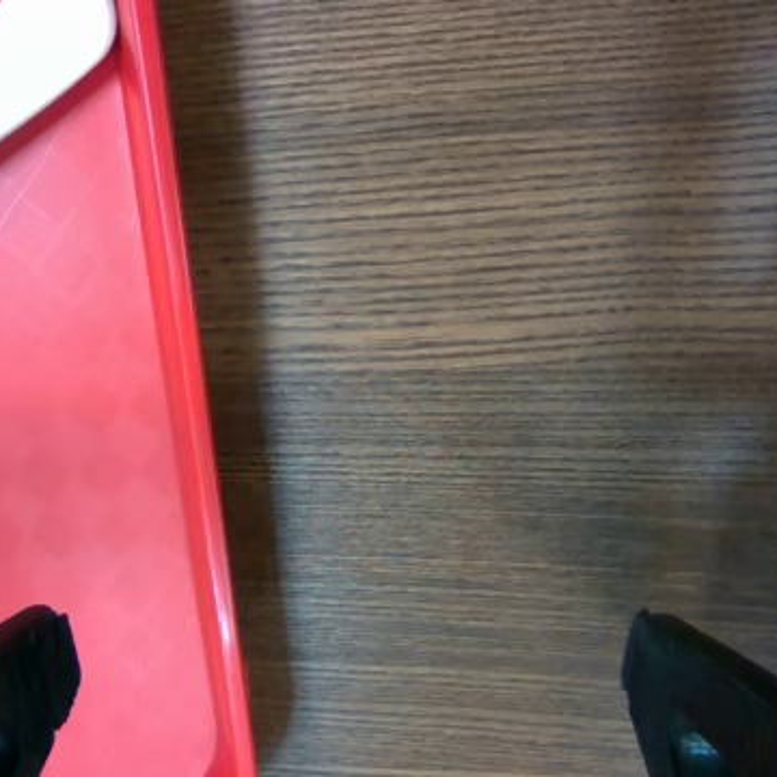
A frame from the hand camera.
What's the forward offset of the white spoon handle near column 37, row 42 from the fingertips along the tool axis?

The white spoon handle near column 37, row 42 is 9.0 cm ahead.

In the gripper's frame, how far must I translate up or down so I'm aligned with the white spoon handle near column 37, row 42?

Move the gripper 7.6 cm up.

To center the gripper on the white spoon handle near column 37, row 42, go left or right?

My answer: left.

